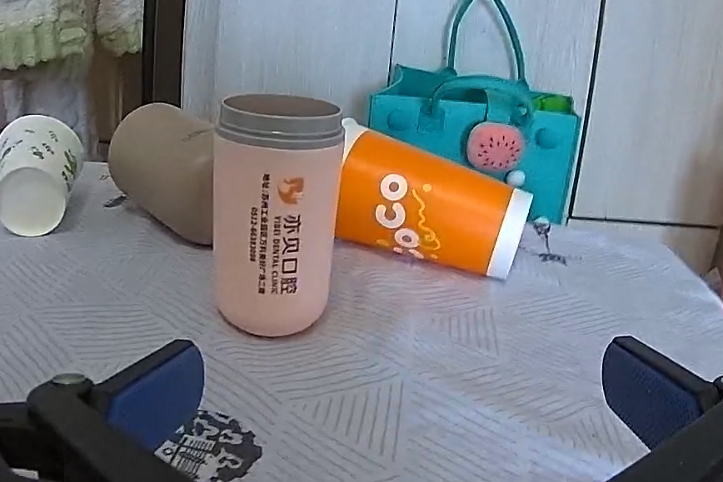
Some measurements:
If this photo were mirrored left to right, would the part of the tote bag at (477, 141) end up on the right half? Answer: No
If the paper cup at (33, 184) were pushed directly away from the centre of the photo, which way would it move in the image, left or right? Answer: Left
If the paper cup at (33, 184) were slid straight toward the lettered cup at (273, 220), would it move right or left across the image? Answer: Right
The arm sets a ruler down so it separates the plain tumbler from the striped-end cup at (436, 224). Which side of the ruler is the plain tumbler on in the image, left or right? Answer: Left
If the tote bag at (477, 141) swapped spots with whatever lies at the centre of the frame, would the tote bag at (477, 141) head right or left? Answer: Left
